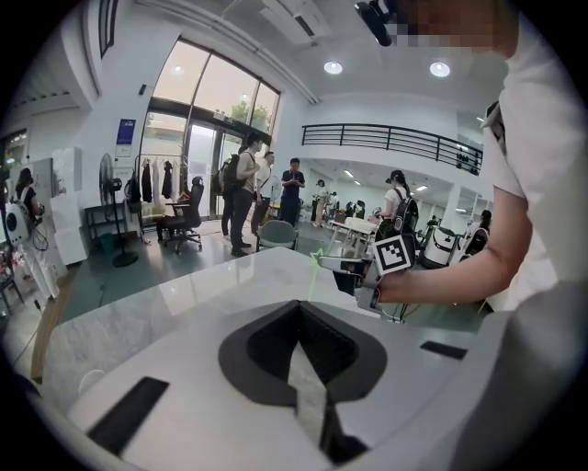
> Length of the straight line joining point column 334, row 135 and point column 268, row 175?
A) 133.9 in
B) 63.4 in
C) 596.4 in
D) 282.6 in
A) 133.9 in
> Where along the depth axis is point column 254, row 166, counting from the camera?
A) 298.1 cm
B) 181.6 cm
B) 181.6 cm
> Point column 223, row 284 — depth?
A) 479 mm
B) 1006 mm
A) 479 mm
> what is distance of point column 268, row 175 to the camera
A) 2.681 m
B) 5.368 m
A) 2.681 m
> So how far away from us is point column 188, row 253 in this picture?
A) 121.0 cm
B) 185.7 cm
B) 185.7 cm
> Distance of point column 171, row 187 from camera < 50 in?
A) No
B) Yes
A) No
